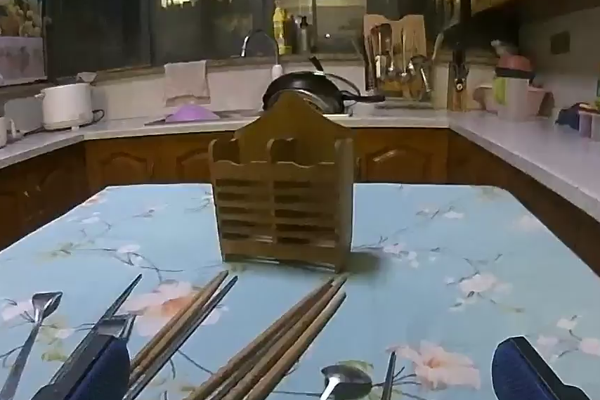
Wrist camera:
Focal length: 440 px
Operator: 25 centimeters wide hole, the slatted wooden holder at [283, 178] pass or not
Robot: Yes
Operator: Looking at this photo, what's the depth of the slatted wooden holder at [283, 178], in centimetres? Answer in a sentence.
Robot: I'd say 44.2 centimeters.
